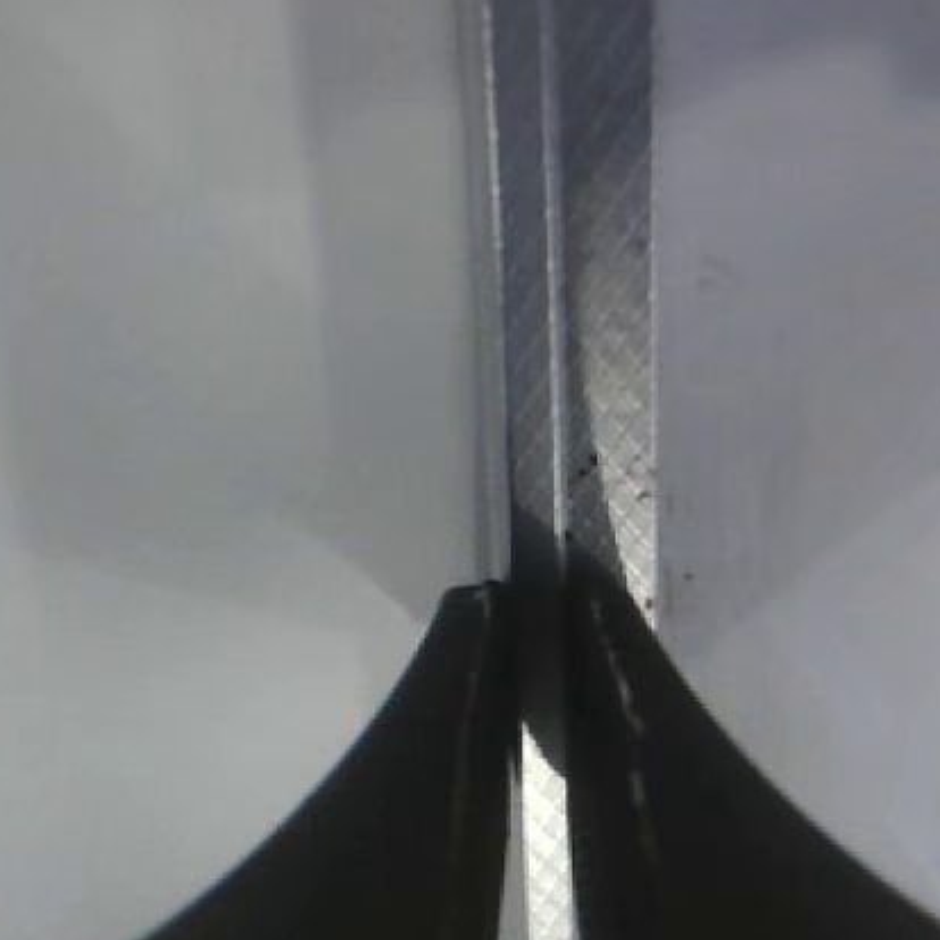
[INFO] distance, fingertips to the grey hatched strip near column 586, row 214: 0.050 metres
